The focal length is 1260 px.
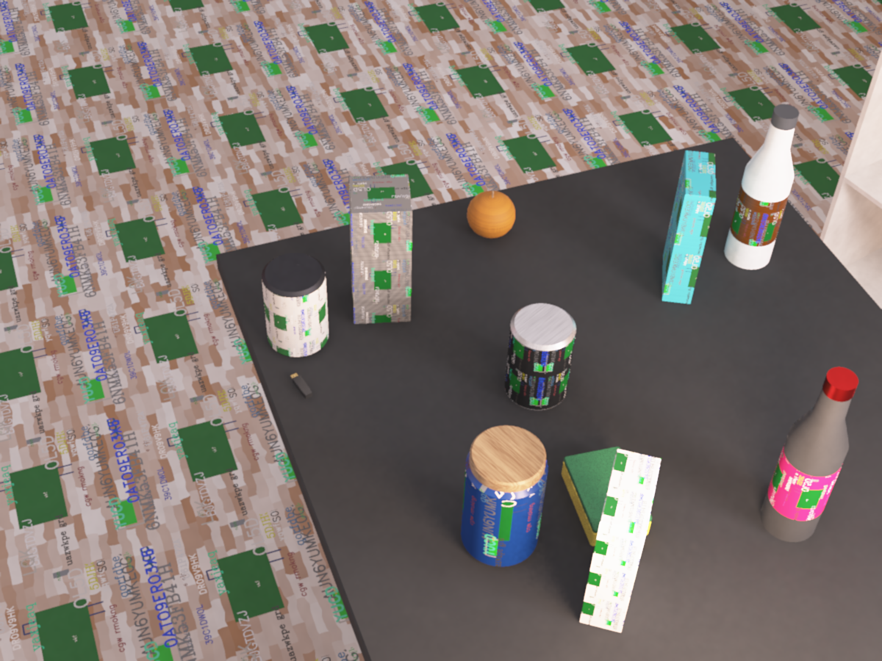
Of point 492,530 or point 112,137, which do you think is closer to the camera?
point 492,530

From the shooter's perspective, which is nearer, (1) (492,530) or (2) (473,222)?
(1) (492,530)

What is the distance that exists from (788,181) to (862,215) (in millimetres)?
991

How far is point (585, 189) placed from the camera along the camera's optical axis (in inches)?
69.16

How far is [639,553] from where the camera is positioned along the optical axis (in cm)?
117.3

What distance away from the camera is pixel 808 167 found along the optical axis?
9.189ft

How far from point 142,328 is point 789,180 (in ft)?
4.330

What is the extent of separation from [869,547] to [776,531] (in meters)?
0.101

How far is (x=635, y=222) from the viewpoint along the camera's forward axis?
67.42 inches

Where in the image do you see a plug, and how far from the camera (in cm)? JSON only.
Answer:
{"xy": [301, 385], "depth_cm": 148.0}

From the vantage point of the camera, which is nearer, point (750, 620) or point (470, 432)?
point (750, 620)

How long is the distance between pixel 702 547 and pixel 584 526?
12.7 centimetres

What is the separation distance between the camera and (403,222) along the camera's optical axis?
4.760ft

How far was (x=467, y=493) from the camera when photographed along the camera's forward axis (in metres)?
1.272

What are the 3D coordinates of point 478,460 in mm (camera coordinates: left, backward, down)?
(-36, -1241, 127)

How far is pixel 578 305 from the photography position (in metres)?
1.598

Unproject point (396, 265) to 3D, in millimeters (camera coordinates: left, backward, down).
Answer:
(53, -1498, -77)

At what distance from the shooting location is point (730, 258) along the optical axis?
1658 millimetres
